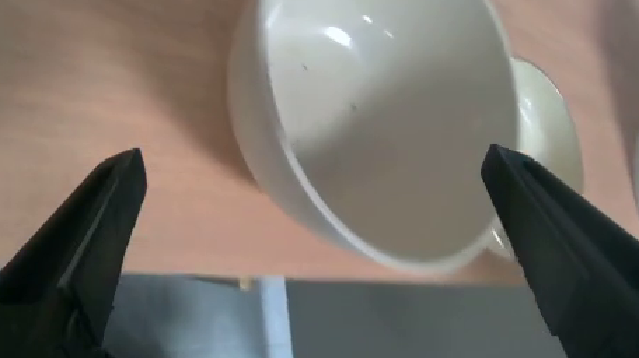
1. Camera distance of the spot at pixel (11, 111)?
14.9 cm
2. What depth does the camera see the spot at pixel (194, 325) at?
99.6 cm
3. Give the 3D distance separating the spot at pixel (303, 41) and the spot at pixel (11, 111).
13.3 cm
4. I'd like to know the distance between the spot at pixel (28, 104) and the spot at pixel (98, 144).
2.7 cm
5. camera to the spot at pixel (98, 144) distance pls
16.5 cm
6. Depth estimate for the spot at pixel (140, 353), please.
92.1 cm
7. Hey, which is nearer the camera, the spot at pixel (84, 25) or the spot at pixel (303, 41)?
the spot at pixel (84, 25)
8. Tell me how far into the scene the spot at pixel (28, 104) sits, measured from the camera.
15.2 cm
